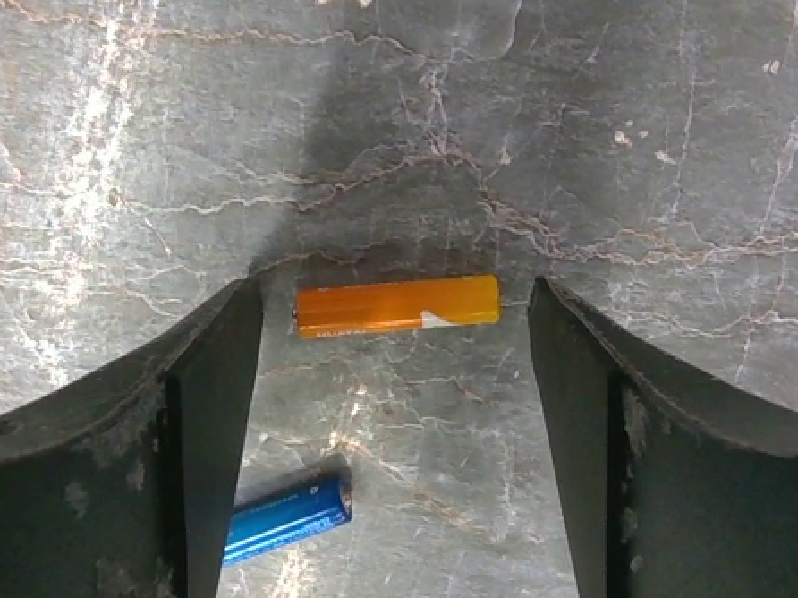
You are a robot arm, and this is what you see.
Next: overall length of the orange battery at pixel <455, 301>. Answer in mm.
Approximately 43 millimetres.

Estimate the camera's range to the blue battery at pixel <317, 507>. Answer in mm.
Approximately 158 millimetres.

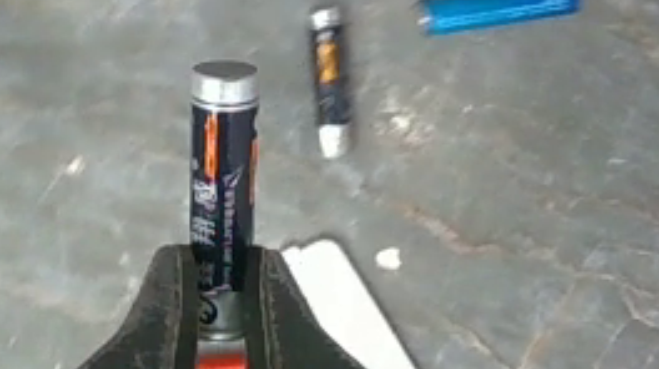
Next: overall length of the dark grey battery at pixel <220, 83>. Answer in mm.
Approximately 43 millimetres.

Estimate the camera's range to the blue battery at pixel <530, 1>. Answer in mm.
Approximately 266 millimetres.

